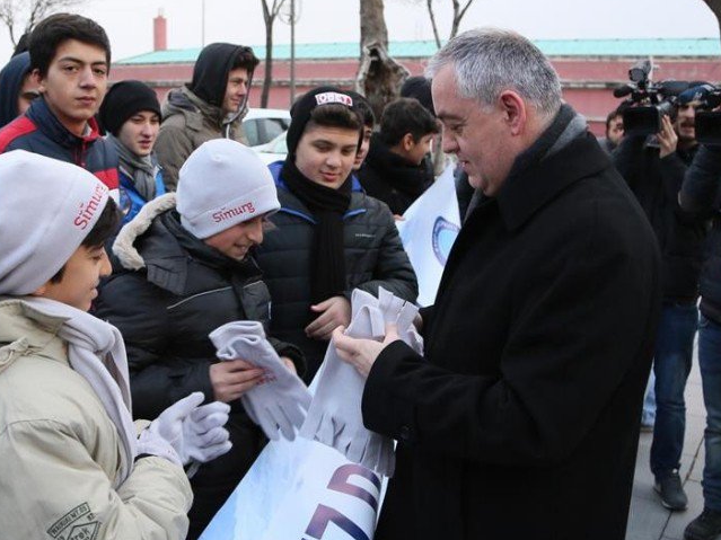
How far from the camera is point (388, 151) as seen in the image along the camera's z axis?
4.90 meters

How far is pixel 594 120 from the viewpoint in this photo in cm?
2832

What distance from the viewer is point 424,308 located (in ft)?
8.91

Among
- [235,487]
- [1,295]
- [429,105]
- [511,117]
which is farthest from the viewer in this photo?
[429,105]

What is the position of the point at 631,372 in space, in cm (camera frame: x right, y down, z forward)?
(57, 22, 176)

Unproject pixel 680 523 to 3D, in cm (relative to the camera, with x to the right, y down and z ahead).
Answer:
(161, 128, 421)

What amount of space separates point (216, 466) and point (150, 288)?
1.81 feet

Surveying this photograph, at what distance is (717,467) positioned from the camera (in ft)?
13.3

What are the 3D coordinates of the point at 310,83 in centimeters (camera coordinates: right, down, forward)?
(-218, -814, 3500)

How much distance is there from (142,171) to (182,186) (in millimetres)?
2044

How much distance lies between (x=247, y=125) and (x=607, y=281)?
51.7 ft

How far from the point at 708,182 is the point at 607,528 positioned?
2.64m

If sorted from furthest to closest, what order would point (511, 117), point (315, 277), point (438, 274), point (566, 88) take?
point (566, 88) → point (438, 274) → point (315, 277) → point (511, 117)

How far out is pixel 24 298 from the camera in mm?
1500

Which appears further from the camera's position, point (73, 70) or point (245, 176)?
point (73, 70)

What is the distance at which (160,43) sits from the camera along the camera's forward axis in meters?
51.8

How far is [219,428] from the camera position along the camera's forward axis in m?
1.95

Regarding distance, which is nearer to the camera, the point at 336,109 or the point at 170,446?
the point at 170,446

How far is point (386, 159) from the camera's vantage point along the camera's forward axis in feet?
16.2

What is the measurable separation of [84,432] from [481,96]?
1055 millimetres

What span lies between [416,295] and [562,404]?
69.1 inches

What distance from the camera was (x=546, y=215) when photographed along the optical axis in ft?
5.63

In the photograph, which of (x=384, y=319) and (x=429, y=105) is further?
(x=429, y=105)
